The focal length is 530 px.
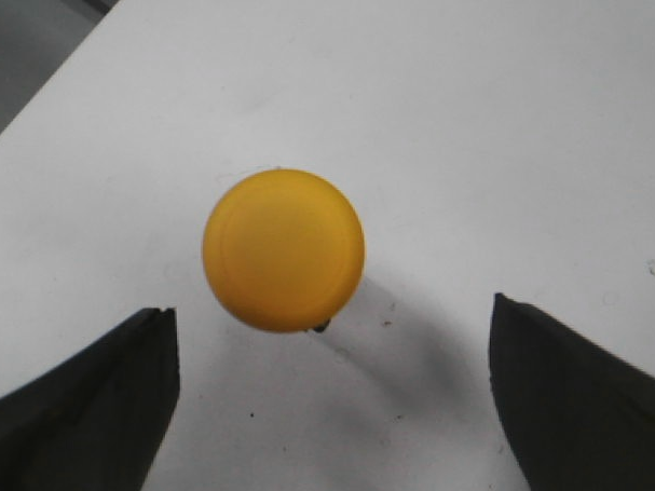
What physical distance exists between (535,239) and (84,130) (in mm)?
178

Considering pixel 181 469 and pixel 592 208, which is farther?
pixel 592 208

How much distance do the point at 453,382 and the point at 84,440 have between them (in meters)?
0.146

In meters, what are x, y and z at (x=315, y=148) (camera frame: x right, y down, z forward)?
(-0.005, -0.038, 0.206)

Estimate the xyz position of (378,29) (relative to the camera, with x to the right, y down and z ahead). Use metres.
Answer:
(0.021, -0.089, 0.215)

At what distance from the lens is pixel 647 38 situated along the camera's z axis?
0.222m

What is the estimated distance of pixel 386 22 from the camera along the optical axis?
21.5 cm

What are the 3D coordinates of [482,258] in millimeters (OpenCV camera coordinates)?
(60, 5, 204)

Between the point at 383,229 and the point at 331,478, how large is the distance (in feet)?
0.297

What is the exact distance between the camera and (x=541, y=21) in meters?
0.220

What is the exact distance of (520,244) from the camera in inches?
8.10

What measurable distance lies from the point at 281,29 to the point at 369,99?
46 millimetres

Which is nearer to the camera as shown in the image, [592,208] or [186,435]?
[186,435]

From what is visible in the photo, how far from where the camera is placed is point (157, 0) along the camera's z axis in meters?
0.210

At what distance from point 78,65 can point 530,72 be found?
0.181 metres

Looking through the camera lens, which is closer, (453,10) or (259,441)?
(259,441)

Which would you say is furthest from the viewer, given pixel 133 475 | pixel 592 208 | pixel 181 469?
pixel 592 208

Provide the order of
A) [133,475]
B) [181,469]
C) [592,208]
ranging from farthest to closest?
[592,208]
[181,469]
[133,475]

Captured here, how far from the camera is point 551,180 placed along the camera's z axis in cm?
21.0

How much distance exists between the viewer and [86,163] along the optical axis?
199 mm

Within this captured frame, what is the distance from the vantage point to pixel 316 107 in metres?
0.208

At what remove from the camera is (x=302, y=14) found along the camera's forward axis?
0.700 ft

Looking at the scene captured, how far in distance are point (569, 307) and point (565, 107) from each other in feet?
0.266
